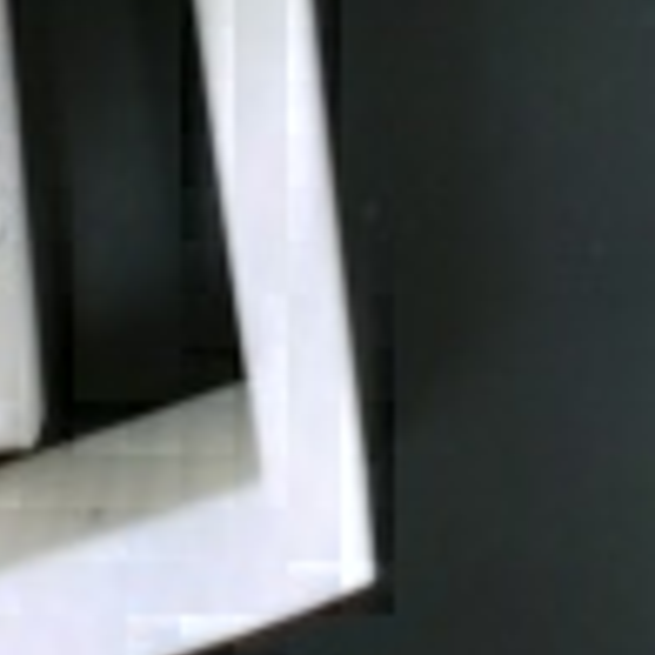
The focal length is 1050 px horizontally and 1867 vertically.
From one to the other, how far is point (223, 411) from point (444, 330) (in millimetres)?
52

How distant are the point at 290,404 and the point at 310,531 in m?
0.017

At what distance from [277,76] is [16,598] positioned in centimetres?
8.4

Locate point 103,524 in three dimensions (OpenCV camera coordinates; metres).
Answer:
(-0.048, 0.024, 0.223)

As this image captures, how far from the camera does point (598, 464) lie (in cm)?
25.7

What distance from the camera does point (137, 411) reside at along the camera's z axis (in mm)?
249

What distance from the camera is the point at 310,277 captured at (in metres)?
0.211

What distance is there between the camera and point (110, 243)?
240mm

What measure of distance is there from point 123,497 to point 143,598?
0.013 m

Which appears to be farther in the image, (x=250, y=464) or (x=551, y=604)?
(x=551, y=604)

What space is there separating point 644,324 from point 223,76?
10.8 cm

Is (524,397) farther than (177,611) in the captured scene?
Yes

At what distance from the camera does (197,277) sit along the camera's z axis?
9.53 inches

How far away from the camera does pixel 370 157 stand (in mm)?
238

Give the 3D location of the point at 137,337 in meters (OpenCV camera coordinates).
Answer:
(-0.045, 0.001, 0.245)

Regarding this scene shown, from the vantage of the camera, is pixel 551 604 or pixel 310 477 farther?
pixel 551 604

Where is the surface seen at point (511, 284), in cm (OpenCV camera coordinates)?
(4.2, -0.6, 24.6)

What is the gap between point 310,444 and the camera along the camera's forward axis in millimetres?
220

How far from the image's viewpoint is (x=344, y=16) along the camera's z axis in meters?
0.231

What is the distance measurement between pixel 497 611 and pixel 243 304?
0.293ft

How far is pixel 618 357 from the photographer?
0.251 meters
